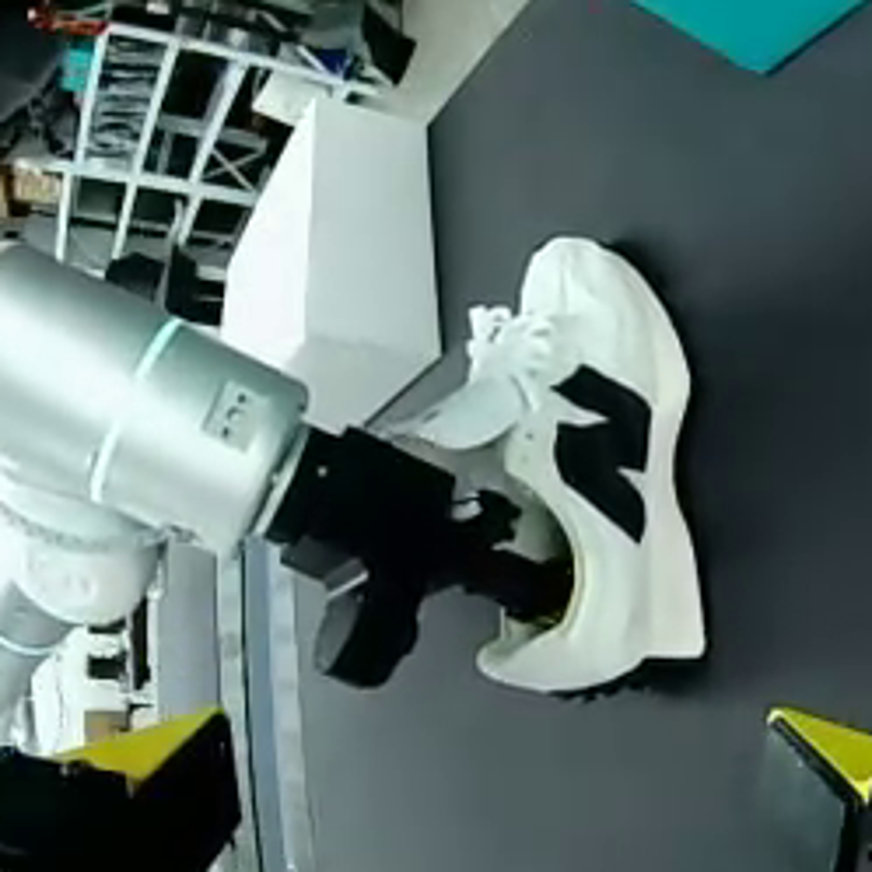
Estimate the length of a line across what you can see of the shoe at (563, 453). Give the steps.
Physical size ≈ 21.9 cm
Edge pixels: (517, 312), (634, 668)
Size in pixels = sqrt((634 - 517)^2 + (668 - 312)^2) = 375 px
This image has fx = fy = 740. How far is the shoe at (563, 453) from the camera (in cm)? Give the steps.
Distance = focal length * physical size / size in pixels = 740 * 21.9 / 375 = 43.2 cm
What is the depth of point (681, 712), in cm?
40.7
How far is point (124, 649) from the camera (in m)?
3.739
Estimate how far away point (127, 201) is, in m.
3.949
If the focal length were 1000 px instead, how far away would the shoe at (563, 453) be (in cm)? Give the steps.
Distance = focal length * physical size / size in pixels = 1000 * 21.9 / 375 = 58.4 cm
